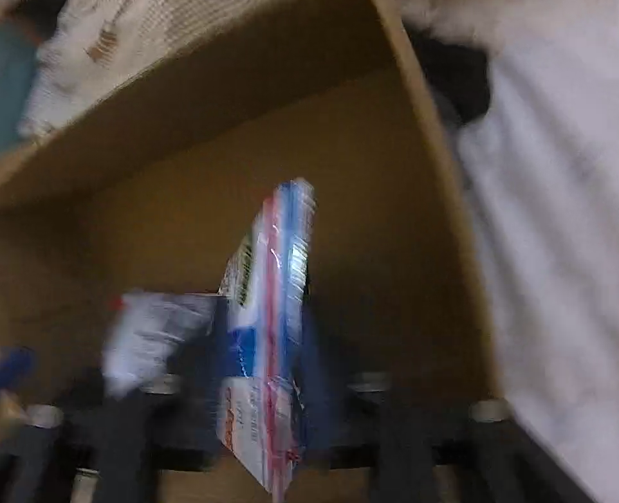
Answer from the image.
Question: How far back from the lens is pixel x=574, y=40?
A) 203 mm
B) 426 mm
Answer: A

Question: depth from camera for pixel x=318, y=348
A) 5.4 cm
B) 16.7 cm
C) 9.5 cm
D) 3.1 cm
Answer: C

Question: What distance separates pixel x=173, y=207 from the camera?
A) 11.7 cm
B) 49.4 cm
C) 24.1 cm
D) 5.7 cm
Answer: C

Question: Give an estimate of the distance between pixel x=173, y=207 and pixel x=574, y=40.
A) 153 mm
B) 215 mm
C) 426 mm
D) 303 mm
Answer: D

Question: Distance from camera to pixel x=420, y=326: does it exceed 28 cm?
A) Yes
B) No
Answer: B

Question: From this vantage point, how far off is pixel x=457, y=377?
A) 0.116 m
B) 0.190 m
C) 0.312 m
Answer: B

